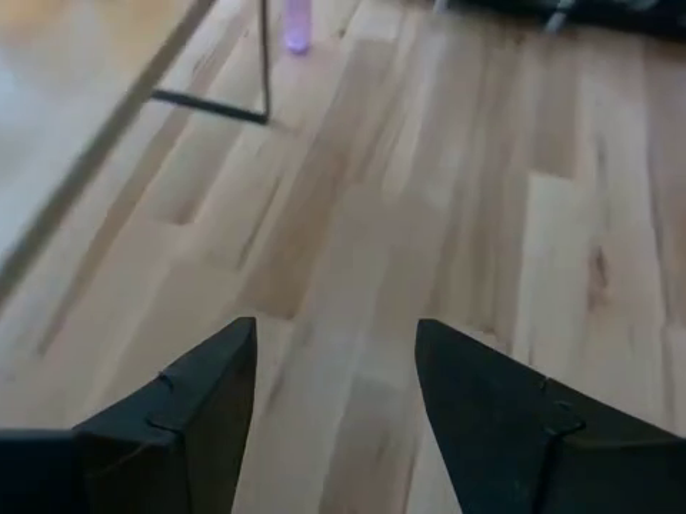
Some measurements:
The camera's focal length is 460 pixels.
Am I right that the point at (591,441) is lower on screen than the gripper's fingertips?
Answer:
yes
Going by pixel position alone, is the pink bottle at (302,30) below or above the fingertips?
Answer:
above
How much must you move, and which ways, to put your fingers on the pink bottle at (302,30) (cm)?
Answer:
left by 1.3, up by 10.8 and forward by 35.1
